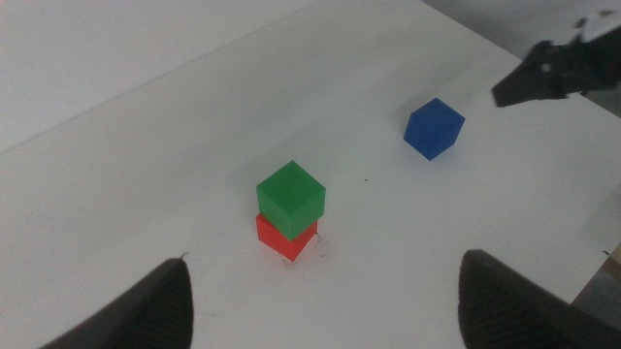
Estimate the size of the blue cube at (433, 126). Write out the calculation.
Real size ≈ 6.6 cm
Endpoints: (416, 148), (449, 108)
Size in pixels = √((449 − 416)² + (148 − 108)²) = 52 px
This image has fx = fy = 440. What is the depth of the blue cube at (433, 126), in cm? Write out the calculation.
Distance = focal length × real size / size in pixels = 440 × 6.6 / 52 = 55.8 cm
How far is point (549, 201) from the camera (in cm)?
54.3
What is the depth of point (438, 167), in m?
0.57
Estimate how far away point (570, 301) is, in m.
0.47
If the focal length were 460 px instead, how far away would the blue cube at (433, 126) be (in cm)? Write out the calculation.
Distance = focal length × real size / size in pixels = 460 × 6.6 / 52 = 58.4 cm
